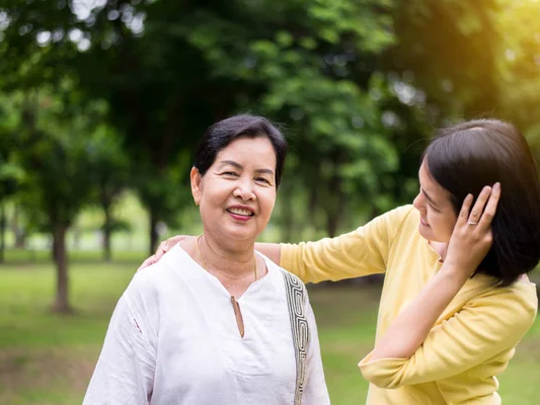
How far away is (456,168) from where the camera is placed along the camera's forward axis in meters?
2.00

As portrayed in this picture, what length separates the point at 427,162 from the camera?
210 centimetres

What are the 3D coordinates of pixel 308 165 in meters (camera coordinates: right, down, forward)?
(0.90, -0.86, 17.23)

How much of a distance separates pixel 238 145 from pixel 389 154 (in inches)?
447

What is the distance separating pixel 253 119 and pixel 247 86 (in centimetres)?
1219

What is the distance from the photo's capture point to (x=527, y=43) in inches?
697

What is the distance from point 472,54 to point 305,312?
14.3 metres

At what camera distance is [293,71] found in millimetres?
13051

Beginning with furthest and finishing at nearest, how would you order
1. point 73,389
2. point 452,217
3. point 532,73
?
point 532,73
point 73,389
point 452,217

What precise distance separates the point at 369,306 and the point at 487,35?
734 centimetres

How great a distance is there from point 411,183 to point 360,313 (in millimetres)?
3453

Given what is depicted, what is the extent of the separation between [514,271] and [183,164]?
1518cm

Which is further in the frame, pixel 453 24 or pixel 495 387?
pixel 453 24

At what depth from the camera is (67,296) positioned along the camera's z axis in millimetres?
17635

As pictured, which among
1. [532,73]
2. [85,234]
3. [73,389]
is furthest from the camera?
[85,234]

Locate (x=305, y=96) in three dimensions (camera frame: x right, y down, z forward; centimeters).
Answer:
(60, -180, 1259)

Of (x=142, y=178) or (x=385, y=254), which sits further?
(x=142, y=178)

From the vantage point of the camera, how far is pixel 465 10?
1471 centimetres

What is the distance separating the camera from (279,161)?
7.50 ft

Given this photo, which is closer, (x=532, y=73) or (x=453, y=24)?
(x=453, y=24)

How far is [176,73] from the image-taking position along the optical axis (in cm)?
1458

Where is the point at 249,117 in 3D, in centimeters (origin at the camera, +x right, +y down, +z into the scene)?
(-6, -25, 221)

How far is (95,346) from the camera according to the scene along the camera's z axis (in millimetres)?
13295
